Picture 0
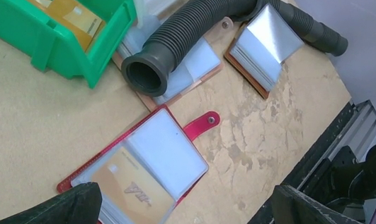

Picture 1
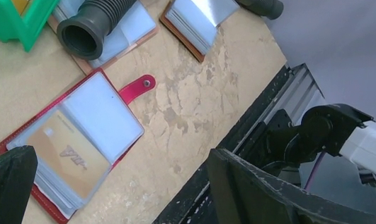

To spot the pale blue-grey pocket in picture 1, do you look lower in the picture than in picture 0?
No
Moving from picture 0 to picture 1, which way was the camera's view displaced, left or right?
Right
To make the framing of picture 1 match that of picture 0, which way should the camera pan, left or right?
Left
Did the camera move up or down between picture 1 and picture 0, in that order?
Up
